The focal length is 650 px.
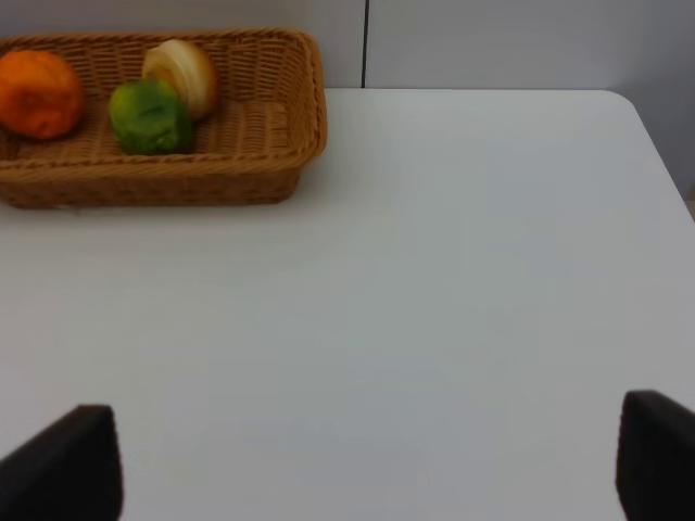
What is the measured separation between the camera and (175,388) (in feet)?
1.42

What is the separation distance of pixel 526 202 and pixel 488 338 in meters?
0.16

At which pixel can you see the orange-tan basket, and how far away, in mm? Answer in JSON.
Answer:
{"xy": [272, 164], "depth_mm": 488}

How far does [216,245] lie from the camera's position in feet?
1.71

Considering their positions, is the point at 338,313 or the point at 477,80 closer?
the point at 338,313

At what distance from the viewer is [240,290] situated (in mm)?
491

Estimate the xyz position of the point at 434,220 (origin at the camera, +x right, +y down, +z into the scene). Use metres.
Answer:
(0.075, -0.037, 0.547)

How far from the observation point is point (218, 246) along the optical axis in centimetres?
52.2

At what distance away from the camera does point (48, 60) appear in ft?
1.79

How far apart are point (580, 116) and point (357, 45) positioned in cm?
23.2

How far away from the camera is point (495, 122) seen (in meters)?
0.65

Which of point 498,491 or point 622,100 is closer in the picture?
point 498,491

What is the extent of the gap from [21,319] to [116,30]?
303 millimetres

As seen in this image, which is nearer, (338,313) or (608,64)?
(338,313)

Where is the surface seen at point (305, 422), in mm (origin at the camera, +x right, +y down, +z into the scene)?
(-26, 100, 416)

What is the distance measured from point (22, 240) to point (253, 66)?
10.36 inches

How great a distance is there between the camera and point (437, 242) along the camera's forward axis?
1.739ft

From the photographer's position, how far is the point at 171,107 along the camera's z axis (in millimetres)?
533
